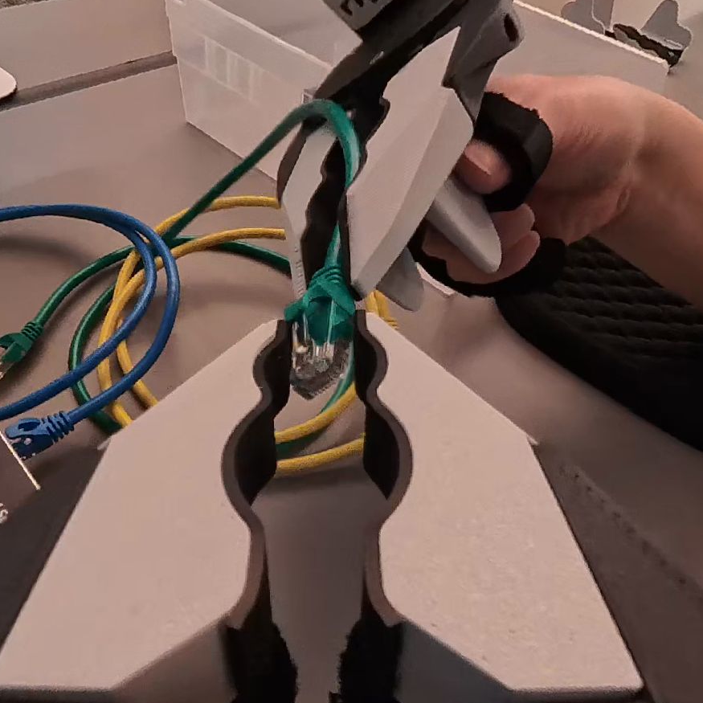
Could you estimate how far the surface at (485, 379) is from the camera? Roughly 36 cm.
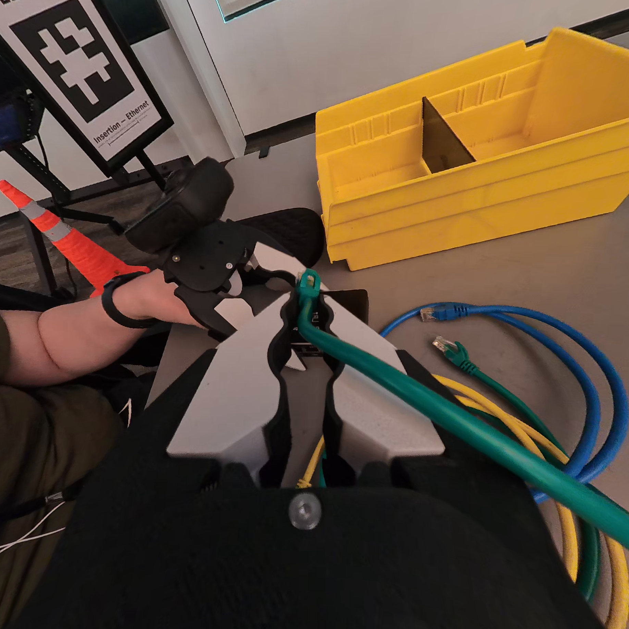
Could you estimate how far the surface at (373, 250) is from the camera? Roughly 30 cm.
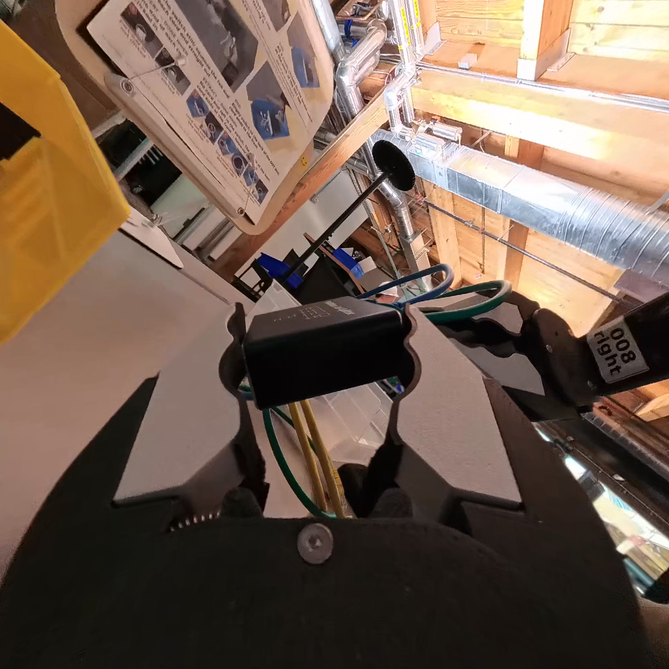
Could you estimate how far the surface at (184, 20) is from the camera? Roughly 35 cm.
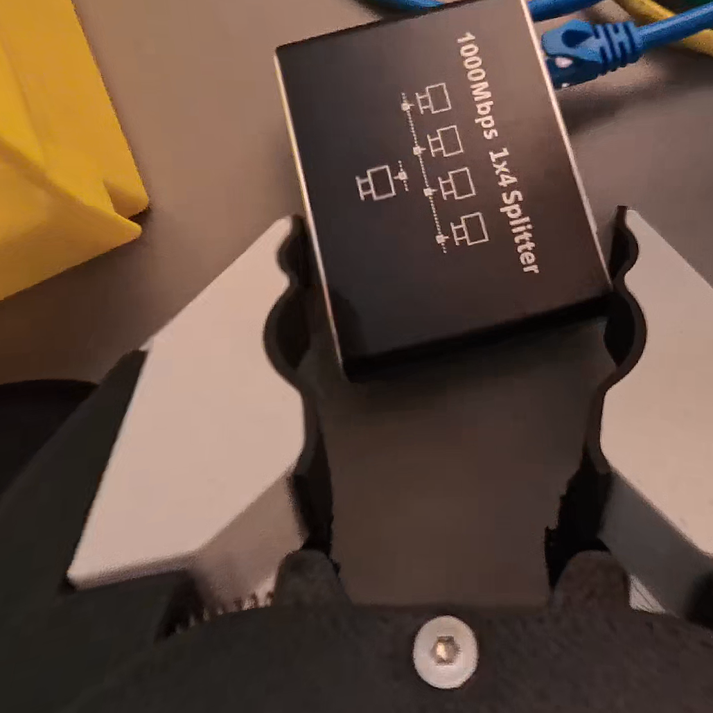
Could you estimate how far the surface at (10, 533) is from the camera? Roughly 8 cm.
